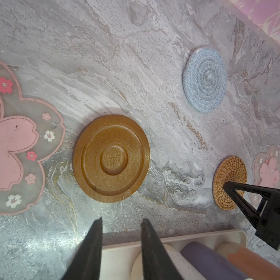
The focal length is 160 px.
<question>How far away from the fingertips is the rattan coaster @ <230, 169> (centimetres)?</question>
<answer>around 32 cm</answer>
